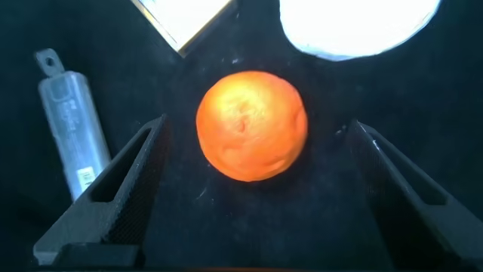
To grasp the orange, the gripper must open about 67 mm.
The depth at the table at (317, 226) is 197 mm.
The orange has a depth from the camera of 133 mm.
